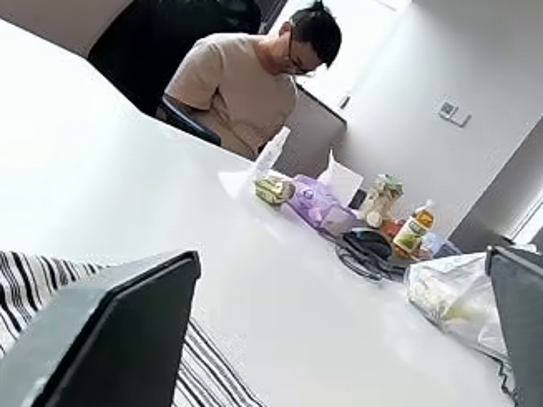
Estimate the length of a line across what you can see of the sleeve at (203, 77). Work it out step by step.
Physical size ≈ 13.5 cm
Edge pixels: (179, 65), (218, 84)
Size in pixels = √((218 − 179)² + (84 − 65)²) = 43 px
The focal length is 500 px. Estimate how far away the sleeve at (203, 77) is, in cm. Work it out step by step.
Depth = focal length × physical size ÷ size in pixels = 500 × 13.5 ÷ 43 = 157.0 cm
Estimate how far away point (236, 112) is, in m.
1.723
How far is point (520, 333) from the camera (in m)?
0.090
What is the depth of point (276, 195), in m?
0.892
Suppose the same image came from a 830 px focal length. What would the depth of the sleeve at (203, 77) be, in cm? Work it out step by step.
Depth = focal length × physical size ÷ size in pixels = 830 × 13.5 ÷ 43 = 260.6 cm
